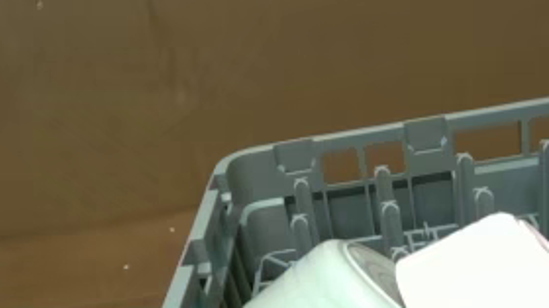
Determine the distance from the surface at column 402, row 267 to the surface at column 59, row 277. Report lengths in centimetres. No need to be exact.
41
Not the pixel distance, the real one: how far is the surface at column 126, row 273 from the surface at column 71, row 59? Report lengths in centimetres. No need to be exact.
21
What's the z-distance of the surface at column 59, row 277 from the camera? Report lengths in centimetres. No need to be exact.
57
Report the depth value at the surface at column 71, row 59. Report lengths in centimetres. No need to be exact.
60
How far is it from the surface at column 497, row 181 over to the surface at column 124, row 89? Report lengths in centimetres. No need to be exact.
35
